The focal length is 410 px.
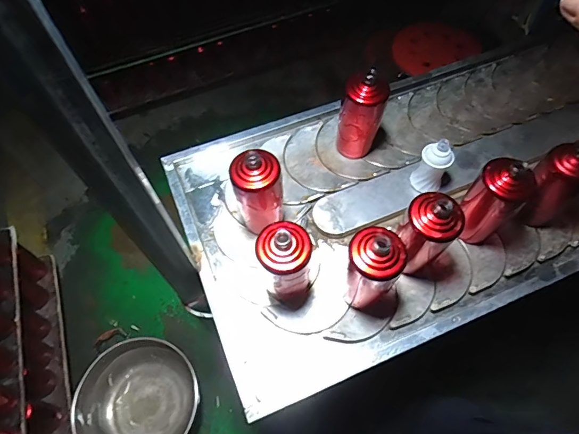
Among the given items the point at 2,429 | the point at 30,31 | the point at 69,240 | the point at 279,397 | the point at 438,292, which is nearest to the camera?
the point at 30,31

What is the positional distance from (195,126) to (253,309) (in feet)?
5.01

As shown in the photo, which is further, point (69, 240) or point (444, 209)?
point (69, 240)

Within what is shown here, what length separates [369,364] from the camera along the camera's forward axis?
0.67 metres

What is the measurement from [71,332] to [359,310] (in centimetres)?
137.1

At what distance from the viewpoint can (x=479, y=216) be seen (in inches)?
30.76

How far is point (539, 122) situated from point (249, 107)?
1.51 metres

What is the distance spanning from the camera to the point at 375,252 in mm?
573

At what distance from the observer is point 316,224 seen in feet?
2.63

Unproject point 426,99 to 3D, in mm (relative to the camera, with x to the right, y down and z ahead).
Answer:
(322, -276, 966)

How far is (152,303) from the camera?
5.035ft

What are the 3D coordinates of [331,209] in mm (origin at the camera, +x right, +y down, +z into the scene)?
(83, -15, 808)

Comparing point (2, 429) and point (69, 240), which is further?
point (69, 240)

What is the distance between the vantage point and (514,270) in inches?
29.50

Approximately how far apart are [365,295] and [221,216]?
0.32 meters

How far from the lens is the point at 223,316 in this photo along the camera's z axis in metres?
0.72

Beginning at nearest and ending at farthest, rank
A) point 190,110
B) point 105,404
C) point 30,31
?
point 30,31
point 105,404
point 190,110

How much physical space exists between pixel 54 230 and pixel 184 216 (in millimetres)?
1048

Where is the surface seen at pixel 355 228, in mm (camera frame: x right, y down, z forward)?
(126, 22, 787)

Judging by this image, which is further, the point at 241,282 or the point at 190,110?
the point at 190,110

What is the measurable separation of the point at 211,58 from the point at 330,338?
5.503 feet

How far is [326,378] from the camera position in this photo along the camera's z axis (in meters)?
0.66

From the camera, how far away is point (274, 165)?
66.6cm
